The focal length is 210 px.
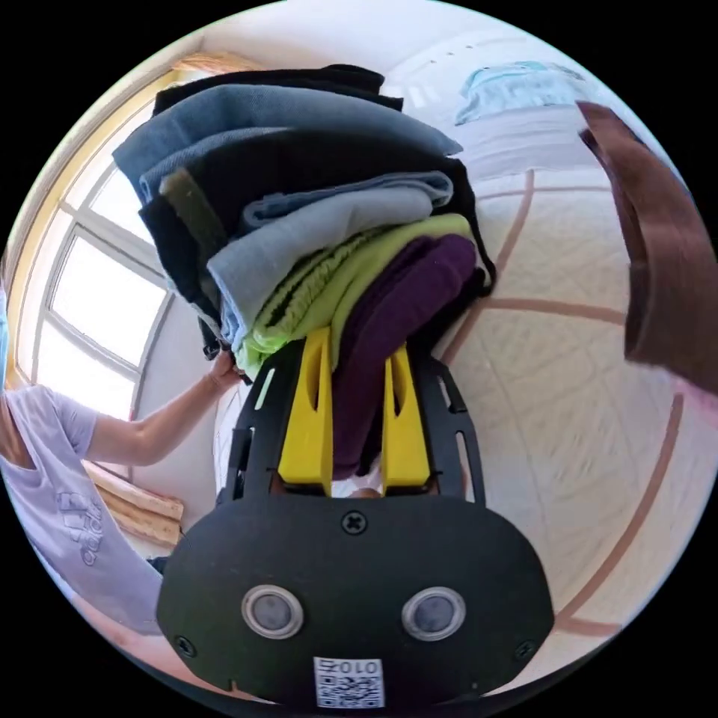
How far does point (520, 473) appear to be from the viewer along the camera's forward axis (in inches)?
3.13
